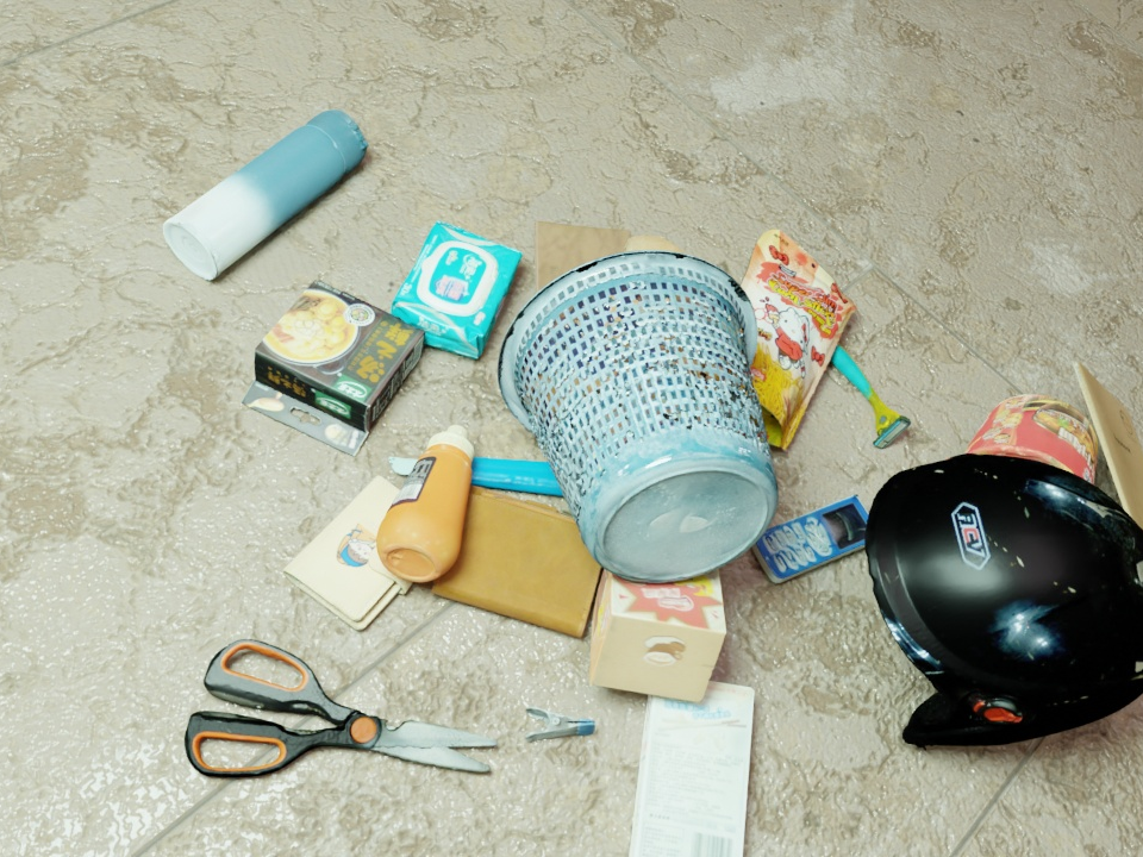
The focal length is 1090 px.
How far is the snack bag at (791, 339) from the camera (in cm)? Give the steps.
Edges: (769, 230), (787, 448)
Real size across the line of sight ≈ 21.6 cm
Apparent size = √((787 - 769)² + (448 - 230)²) = 219 px
Distance from the camera = focal length × real size / apparent size = 1090 × 21.6 / 219 = 107.5 cm
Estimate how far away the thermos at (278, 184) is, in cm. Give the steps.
Edges: (178, 258), (359, 128)
Real size across the line of sight ≈ 21.3 cm
Apparent size = √((359 - 178)² + (258 - 128)²) = 223 px
Distance from the camera = focal length × real size / apparent size = 1090 × 21.3 / 223 = 104.1 cm
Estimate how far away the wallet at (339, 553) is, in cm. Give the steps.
Edges: (297, 585), (396, 486)
Real size across the line of sight ≈ 11.6 cm
Apparent size = √((396 - 297)² + (585 - 486)²) = 140 px
Distance from the camera = focal length × real size / apparent size = 1090 × 11.6 / 140 = 90.3 cm
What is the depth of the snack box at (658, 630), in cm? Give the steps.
Edges: (590, 636), (726, 636)
Real size across the line of sight ≈ 11.0 cm
Apparent size = 726 - 590 = 136 px
Distance from the camera = focal length × real size / apparent size = 1090 × 11.0 / 136 = 88.2 cm
